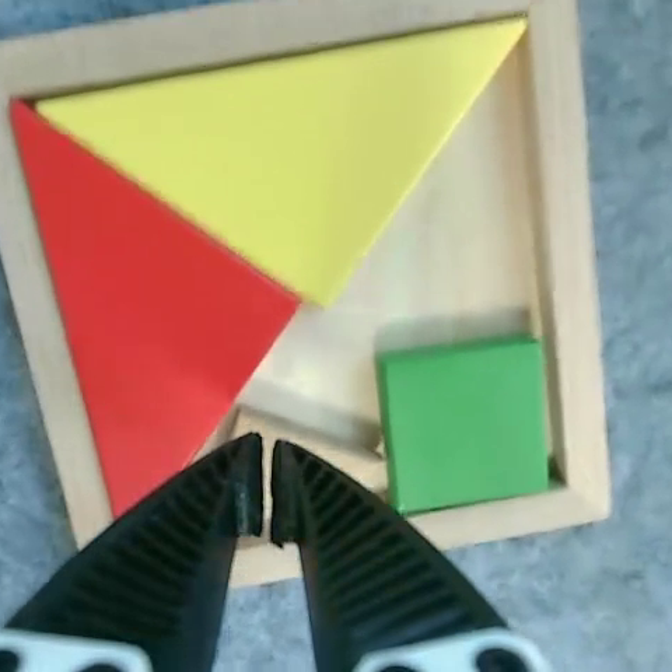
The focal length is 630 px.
(1) How far into the scene is the wooden tray, counting from the camera?
A) 3.5 centimetres B) 6.9 centimetres C) 13.4 centimetres D) 26.2 centimetres
Solution: C
(2) I'm curious how wide the green square is.
A) 3.6 centimetres B) 2.4 centimetres
Solution: A
